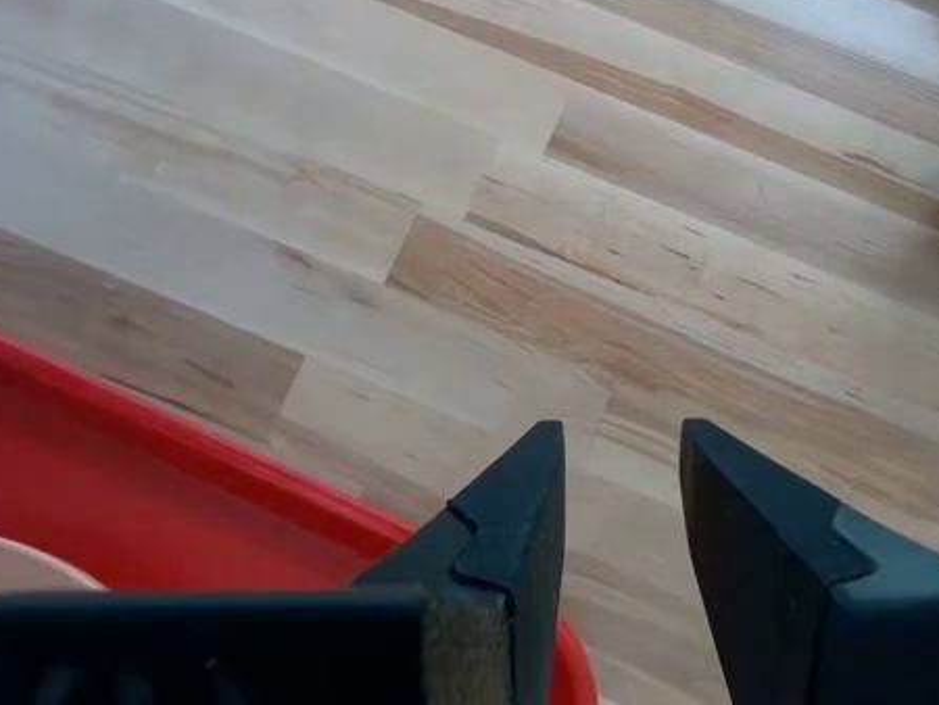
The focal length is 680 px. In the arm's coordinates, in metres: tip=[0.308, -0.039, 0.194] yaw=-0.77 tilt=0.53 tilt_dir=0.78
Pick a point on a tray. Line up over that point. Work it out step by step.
Tray: pixel (36, 457)
Going straight down, the gripper lands at: (581, 448)
Offset right in the image ≈ -0.241 m
Offset up in the image ≈ -0.004 m
Image right, in the arm's axes = (cos(yaw), sin(yaw)) = (cos(-0.77), sin(-0.77)) = (0.718, -0.696)
Image up, in the arm's axes = (-sin(yaw), cos(yaw)) = (0.696, 0.718)
Move = offset right × image right + offset up × image up = -0.241 × (0.718, -0.696) + (-0.004) × (0.696, 0.718) = (-0.176, 0.165) m
Target = tip + move = (0.308, -0.039) + (-0.176, 0.165) = (0.132, 0.126) m
Length of the move = √((-0.176)² + 0.165²) = 0.241 m
Lined up already (within 0.02 m)? 0.241 ≥ 0.02, so no
